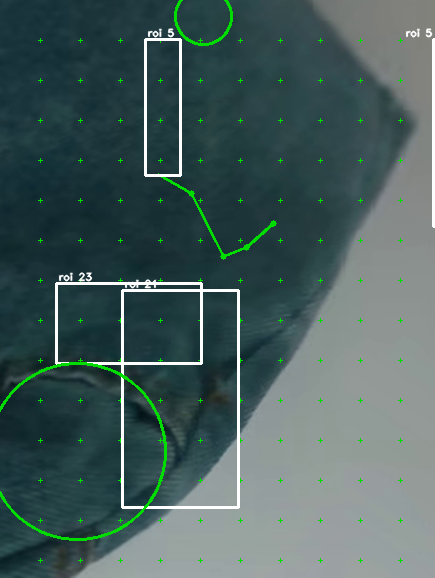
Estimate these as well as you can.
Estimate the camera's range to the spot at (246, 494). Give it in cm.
32.3 centimeters
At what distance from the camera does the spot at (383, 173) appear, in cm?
32.3 centimeters
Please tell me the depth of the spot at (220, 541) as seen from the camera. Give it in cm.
32.2 centimeters
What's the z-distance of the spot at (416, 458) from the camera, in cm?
35.2 centimeters
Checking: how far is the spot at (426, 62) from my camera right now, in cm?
32.7 centimeters
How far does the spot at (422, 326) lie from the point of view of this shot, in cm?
34.4 centimeters
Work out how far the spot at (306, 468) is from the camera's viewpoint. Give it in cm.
33.2 centimeters
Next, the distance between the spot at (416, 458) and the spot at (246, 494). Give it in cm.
6.0 centimeters
